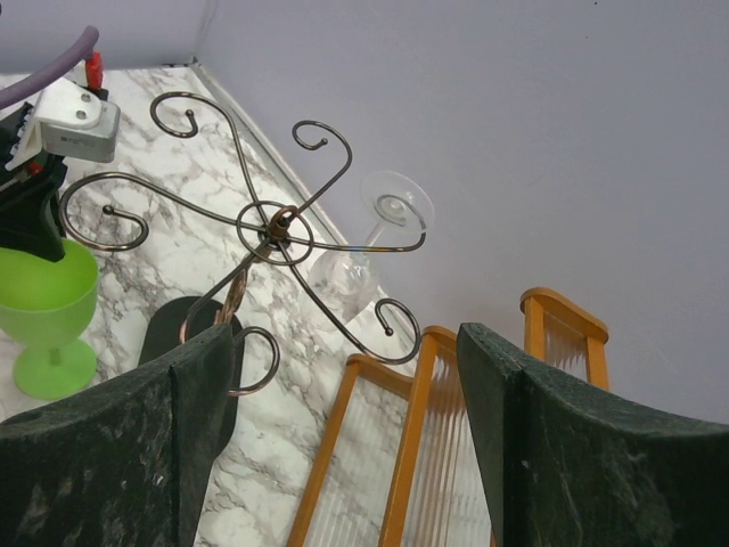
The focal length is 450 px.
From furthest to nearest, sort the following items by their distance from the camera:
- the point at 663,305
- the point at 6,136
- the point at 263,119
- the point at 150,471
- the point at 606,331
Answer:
1. the point at 263,119
2. the point at 663,305
3. the point at 606,331
4. the point at 6,136
5. the point at 150,471

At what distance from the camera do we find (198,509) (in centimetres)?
11.5

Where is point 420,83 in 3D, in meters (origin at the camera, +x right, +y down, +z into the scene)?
(0.074, -0.263, 0.612)

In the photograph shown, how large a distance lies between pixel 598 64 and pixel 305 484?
1.912 feet

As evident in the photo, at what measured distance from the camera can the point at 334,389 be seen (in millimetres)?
637

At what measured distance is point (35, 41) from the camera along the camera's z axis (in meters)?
0.687

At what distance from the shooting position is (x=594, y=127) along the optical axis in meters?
0.495

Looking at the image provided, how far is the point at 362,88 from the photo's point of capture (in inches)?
26.60

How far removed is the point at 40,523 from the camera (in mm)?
61

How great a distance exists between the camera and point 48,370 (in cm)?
47.3

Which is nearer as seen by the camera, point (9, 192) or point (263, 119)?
point (9, 192)

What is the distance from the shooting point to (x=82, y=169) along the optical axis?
631 millimetres

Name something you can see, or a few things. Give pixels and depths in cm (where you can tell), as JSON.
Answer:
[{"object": "glass", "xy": [355, 274]}, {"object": "rack", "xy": [273, 225], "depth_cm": 30.7}]

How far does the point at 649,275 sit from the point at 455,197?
26.3 cm

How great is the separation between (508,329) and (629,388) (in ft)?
0.555

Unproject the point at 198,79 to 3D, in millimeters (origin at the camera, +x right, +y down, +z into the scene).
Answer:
(-325, -380, 861)

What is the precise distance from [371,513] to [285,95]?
673 millimetres

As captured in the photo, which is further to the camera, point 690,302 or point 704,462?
point 690,302
